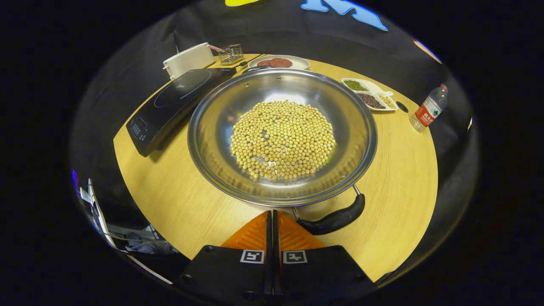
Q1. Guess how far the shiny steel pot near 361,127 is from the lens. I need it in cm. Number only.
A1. 16.8

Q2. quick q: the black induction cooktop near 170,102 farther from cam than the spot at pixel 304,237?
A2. Yes.

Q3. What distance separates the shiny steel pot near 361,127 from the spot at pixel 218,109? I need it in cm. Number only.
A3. 23.0

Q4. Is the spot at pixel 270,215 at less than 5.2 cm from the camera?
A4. No.

